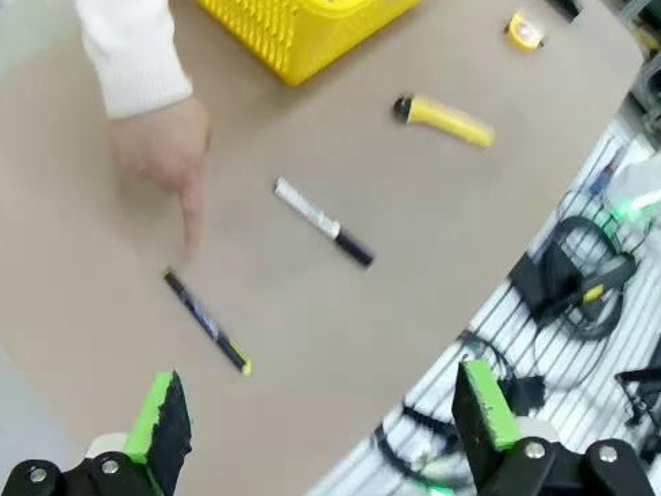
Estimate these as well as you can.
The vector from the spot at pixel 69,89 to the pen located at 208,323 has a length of 32.1cm.
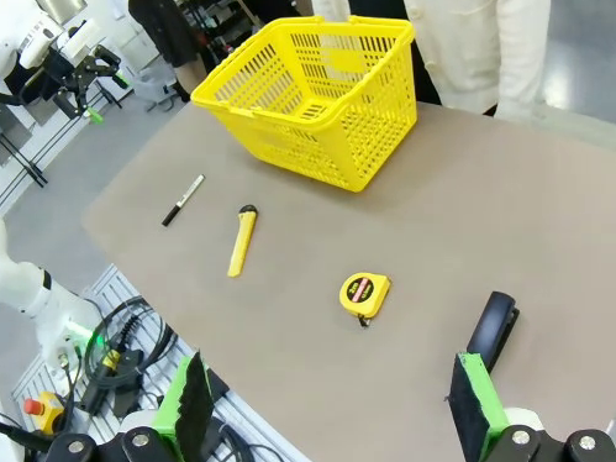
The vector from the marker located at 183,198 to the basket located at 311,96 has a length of 37.6cm.
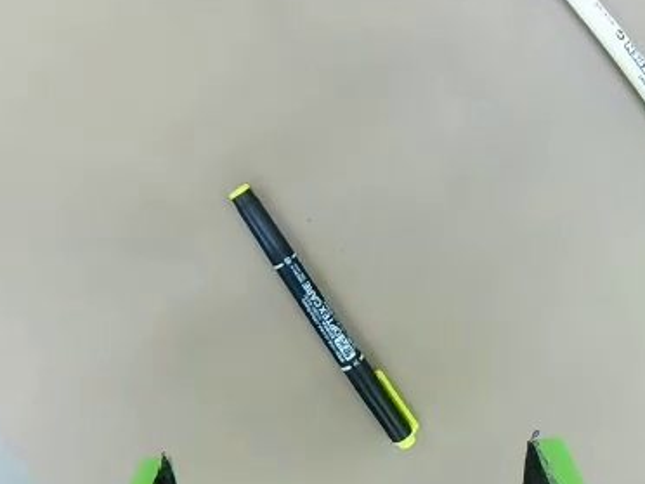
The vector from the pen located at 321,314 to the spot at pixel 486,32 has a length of 13.1cm.
